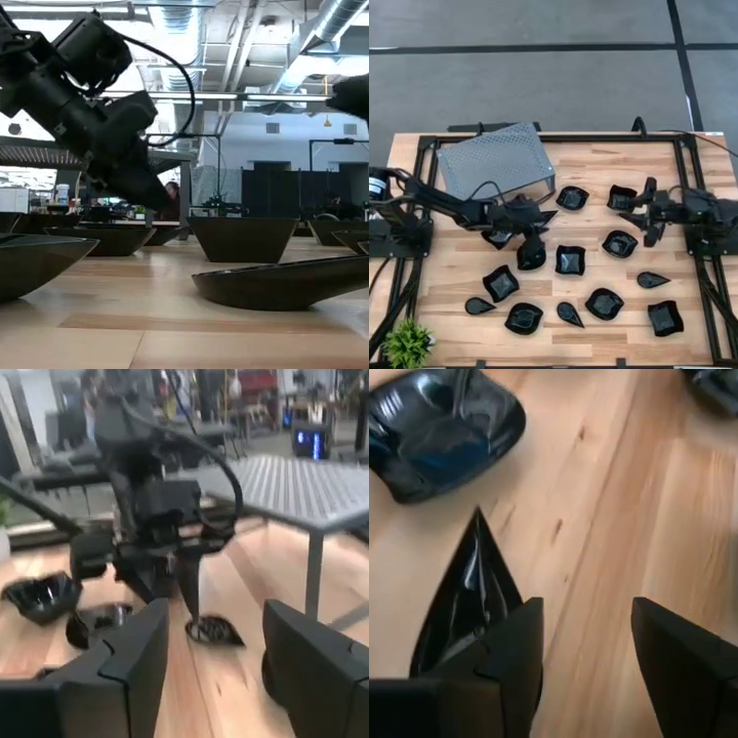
How far away is the leaf-shaped plate at <471, 600> from the hand's fingertips (meters)? A rough figure will do. -> 0.06
